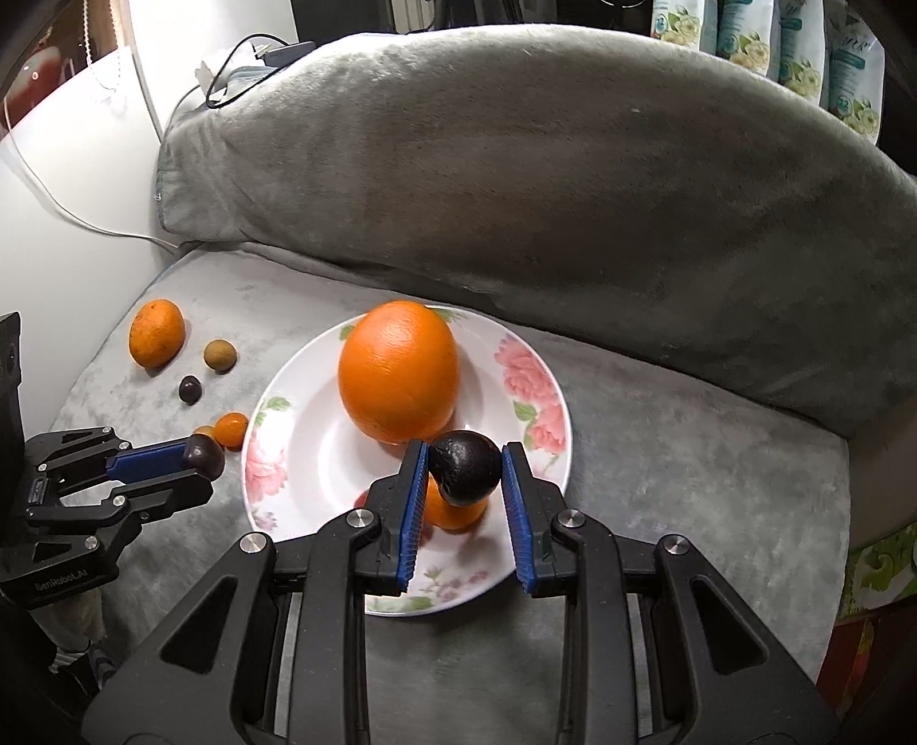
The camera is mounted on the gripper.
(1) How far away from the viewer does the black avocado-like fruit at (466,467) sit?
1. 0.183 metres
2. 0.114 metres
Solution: 2.
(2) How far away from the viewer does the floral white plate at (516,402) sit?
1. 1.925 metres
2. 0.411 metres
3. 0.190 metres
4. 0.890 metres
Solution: 3.
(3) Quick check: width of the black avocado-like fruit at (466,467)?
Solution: 0.024 metres
